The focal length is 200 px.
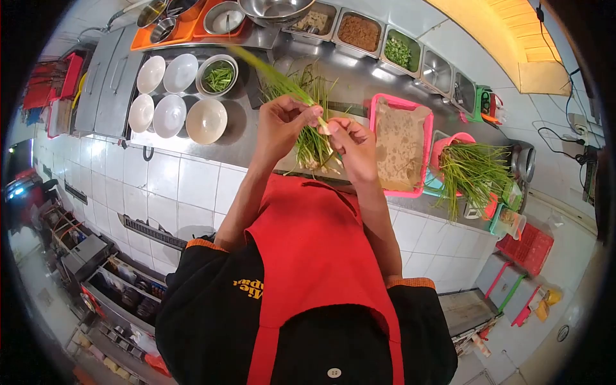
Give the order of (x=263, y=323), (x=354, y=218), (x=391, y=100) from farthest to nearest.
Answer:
(x=391, y=100)
(x=354, y=218)
(x=263, y=323)

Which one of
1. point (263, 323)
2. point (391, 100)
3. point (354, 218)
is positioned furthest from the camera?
point (391, 100)

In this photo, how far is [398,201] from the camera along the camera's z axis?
743mm

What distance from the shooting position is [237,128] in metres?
0.64

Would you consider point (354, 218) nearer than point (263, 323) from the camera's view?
No

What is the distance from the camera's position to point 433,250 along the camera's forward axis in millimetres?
1952

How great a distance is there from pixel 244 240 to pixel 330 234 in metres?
0.17

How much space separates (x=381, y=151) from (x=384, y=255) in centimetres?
41.2

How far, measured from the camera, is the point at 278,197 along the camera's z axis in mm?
403

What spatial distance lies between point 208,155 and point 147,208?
5.352 feet

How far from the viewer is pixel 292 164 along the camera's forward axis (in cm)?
62.7

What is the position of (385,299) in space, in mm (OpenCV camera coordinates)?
(118, 158, 258)

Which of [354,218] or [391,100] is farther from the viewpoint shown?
[391,100]

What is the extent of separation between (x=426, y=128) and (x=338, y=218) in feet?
1.76

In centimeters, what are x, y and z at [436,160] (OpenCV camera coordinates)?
(47.0, -13.3, 61.4)

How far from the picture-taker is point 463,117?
641mm

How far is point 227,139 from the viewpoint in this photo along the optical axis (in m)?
0.63

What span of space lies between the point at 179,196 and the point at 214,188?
0.40m

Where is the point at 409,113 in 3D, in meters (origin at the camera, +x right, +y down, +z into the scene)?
(0.378, -0.313, 0.631)

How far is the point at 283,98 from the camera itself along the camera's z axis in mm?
293

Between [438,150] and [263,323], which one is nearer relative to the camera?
[263,323]

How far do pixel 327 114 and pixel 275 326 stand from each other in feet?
1.93

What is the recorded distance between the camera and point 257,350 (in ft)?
0.50
